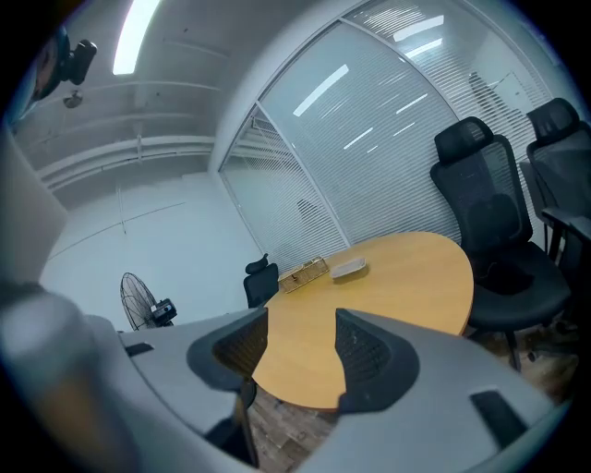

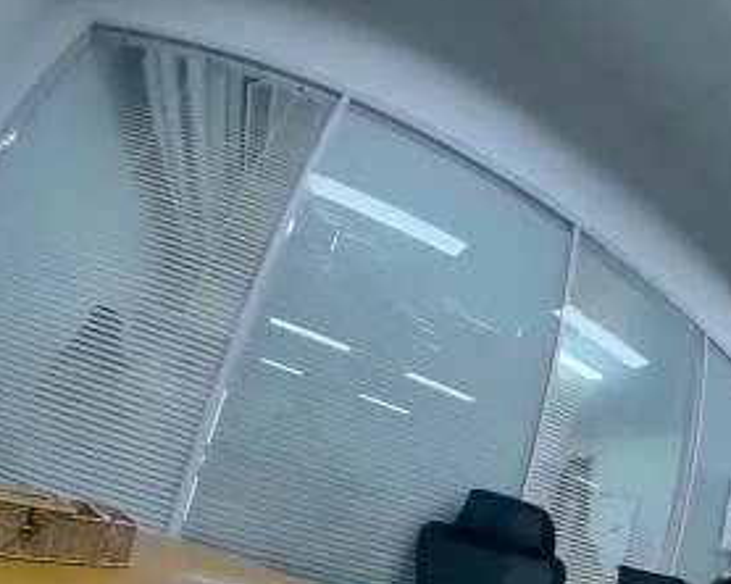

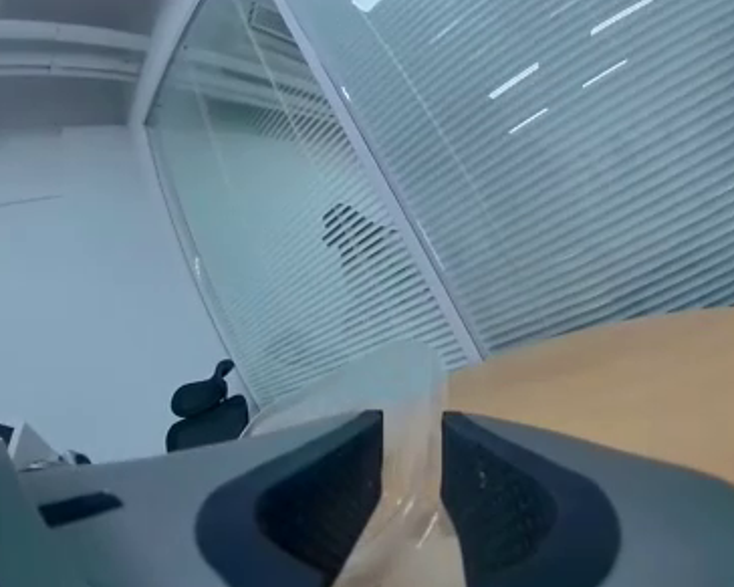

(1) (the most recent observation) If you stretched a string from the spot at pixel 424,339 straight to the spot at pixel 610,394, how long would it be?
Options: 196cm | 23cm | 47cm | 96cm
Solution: 47cm
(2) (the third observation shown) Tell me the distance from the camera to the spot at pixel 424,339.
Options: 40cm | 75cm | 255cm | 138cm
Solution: 75cm
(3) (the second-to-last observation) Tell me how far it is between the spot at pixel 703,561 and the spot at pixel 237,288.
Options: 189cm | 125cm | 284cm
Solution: 284cm
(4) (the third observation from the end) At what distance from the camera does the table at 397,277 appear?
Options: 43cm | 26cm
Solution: 43cm
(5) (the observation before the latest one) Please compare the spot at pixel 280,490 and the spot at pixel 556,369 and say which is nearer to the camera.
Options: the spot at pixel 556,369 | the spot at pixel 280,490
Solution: the spot at pixel 280,490
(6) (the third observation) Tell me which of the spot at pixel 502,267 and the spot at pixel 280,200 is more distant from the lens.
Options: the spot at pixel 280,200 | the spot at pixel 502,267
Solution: the spot at pixel 280,200
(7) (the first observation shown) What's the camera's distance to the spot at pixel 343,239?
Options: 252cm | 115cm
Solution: 115cm
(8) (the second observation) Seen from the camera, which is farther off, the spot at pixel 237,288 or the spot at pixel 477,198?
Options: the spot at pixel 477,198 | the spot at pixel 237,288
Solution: the spot at pixel 477,198
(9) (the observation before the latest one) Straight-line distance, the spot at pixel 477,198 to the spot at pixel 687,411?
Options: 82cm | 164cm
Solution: 164cm
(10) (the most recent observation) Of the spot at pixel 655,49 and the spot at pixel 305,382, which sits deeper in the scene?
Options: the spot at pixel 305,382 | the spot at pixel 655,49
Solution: the spot at pixel 305,382
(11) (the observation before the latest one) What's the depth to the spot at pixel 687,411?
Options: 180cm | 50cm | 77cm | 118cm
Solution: 180cm
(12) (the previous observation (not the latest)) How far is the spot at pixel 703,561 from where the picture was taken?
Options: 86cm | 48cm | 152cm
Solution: 152cm
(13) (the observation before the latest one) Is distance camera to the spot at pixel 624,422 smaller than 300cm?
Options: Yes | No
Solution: Yes
